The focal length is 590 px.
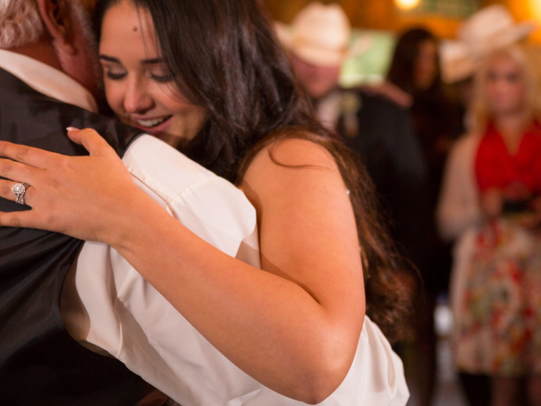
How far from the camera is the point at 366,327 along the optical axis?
1107 mm

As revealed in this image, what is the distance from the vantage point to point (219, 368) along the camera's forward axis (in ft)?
2.86

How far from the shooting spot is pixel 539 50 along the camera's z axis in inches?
112

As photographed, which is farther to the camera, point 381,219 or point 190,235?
point 381,219

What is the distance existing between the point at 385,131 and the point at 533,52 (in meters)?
0.84

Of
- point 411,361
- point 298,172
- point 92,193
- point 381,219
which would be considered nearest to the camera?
point 92,193

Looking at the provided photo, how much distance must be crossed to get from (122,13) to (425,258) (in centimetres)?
208

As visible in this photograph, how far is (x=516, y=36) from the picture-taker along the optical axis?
298cm

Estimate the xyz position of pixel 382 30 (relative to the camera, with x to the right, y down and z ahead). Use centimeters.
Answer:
(105, -161, 547)

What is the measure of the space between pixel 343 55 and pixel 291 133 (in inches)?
86.4

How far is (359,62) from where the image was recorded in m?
5.43

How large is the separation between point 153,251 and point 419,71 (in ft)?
8.82

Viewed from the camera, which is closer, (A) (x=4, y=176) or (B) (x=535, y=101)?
(A) (x=4, y=176)

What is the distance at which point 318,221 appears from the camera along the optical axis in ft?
2.99

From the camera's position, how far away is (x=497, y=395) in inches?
104

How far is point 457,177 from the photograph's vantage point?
281 cm

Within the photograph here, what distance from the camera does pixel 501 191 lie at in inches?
104

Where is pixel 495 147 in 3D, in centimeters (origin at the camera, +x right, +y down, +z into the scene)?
(104, -26, 273)

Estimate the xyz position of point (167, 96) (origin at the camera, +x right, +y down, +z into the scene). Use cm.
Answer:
(-20, -21, 113)

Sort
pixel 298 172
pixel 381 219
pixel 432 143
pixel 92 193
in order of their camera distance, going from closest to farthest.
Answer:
pixel 92 193
pixel 298 172
pixel 381 219
pixel 432 143

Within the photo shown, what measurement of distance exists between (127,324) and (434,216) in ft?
7.91

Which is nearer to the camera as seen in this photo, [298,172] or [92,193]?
[92,193]

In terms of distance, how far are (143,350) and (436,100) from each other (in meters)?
2.69
